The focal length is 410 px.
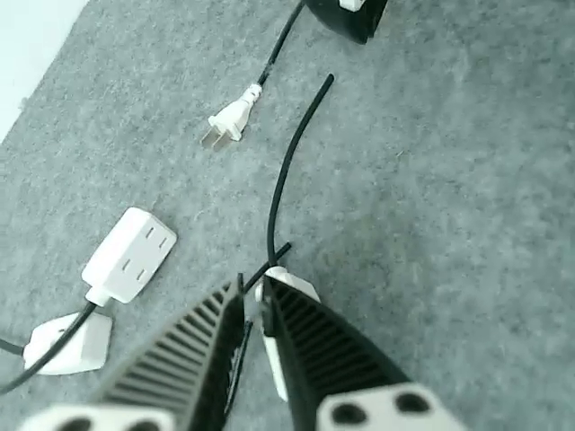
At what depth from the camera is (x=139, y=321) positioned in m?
0.206

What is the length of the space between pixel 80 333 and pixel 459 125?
20.2cm

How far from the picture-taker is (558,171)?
15.7cm

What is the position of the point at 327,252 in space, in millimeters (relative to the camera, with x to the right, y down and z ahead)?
(21, 18, 182)

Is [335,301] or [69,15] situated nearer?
[335,301]

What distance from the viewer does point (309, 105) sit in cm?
20.6

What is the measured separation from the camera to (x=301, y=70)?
0.213 metres

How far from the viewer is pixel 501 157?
0.167m

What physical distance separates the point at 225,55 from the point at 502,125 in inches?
5.92

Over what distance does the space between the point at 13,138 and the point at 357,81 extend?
24.4 cm

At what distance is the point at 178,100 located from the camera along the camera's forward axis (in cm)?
24.0

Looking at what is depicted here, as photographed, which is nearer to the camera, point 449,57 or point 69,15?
point 449,57

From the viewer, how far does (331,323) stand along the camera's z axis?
0.100 m

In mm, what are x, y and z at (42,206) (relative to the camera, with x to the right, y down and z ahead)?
(-149, -3, 258)

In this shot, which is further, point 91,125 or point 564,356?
point 91,125

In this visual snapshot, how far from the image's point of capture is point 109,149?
0.823 ft

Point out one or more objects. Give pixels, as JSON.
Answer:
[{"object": "white two-prong plug", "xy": [290, 284]}]
